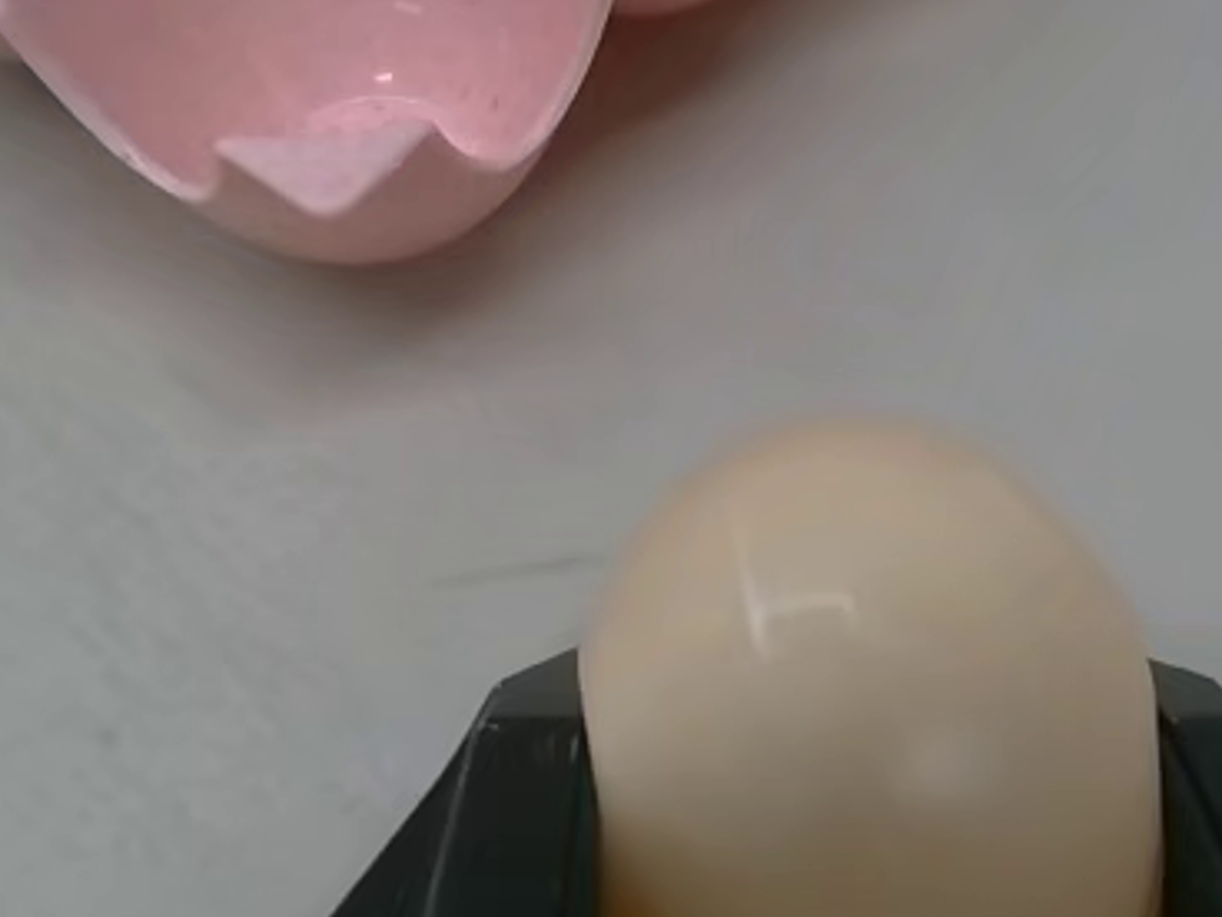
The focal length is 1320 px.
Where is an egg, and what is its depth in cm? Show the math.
Position in the image: (868, 679)
Edge pixels: (603, 820), (1156, 772)
Size in pixels = sqrt((1156 - 603)^2 + (820 - 772)^2) = 555 px
Physical size ≈ 3.2 cm
Distance from the camera = focal length * physical size / size in pixels = 1320 * 3.2 / 555 = 7.6 cm
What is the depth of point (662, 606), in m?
0.079
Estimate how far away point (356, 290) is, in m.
0.122
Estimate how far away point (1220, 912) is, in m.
0.069
